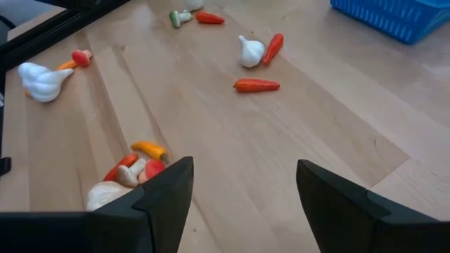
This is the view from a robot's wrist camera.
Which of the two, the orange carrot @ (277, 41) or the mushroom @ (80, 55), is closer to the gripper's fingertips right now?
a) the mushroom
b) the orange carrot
b) the orange carrot
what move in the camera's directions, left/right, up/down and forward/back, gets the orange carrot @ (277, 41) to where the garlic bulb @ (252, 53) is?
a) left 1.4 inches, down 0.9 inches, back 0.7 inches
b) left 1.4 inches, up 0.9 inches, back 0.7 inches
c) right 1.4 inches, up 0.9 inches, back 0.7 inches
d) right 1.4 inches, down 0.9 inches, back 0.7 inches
a) left 1.4 inches, down 0.9 inches, back 0.7 inches
